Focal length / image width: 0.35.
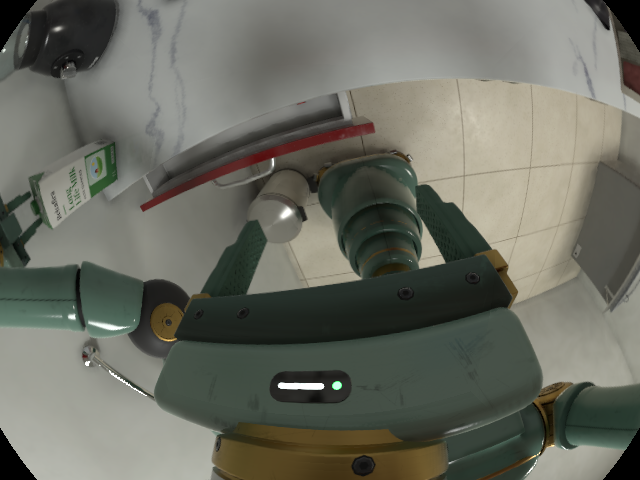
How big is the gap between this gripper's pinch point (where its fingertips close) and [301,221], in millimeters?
803

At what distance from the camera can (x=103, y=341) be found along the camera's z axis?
0.283m

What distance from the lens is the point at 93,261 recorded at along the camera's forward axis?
12.10 inches

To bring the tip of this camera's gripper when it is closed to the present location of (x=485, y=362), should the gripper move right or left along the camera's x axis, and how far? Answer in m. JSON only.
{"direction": "right", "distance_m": 0.024}

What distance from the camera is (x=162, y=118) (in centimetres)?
26.5

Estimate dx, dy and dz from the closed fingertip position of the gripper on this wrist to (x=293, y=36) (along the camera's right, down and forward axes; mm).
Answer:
(-45, -245, 51)

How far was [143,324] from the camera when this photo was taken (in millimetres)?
157

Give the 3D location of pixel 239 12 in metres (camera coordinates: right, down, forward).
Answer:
(-0.109, -0.309, 0.175)

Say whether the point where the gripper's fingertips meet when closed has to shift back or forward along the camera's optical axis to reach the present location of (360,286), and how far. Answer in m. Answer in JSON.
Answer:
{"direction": "back", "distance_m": 0.087}

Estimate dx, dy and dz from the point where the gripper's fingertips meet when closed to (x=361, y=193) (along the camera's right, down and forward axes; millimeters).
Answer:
(128, -139, 581)

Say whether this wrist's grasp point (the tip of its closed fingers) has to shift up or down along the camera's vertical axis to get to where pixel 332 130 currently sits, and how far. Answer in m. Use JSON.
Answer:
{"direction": "up", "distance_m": 0.155}

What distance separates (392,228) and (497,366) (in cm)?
61.3

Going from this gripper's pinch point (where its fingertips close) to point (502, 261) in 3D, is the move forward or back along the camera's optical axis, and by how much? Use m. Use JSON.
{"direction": "back", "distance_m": 0.087}

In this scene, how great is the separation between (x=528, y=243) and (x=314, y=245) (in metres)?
1.835

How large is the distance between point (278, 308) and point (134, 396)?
596 millimetres

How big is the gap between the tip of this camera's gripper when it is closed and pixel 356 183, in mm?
674

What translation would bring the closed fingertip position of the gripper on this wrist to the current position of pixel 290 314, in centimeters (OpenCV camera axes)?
(-2.0, 3.9, -8.9)

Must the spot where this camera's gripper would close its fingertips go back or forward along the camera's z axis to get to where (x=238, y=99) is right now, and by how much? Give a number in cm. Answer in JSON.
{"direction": "forward", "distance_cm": 10.5}

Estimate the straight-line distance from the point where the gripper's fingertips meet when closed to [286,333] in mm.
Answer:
106

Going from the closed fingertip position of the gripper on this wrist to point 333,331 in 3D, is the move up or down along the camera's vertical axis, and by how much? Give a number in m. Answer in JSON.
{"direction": "down", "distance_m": 0.041}
